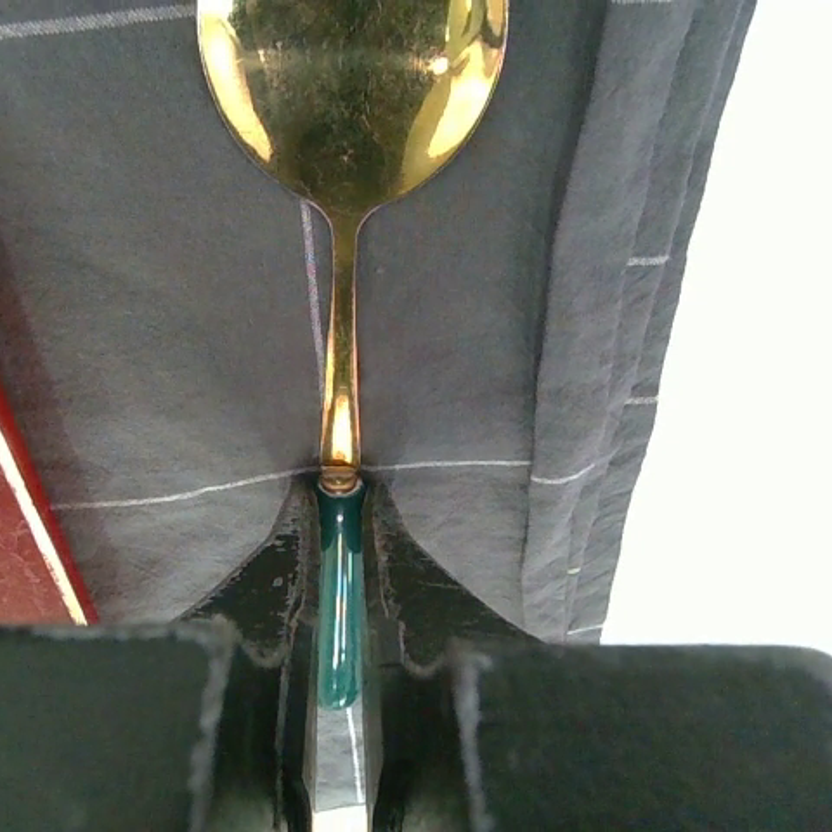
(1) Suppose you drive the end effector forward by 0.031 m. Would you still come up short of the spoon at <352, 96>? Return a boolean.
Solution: false
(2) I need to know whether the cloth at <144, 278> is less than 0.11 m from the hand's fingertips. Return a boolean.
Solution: true
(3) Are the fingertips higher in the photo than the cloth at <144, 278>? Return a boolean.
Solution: false
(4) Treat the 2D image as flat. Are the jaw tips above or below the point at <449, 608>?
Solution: above
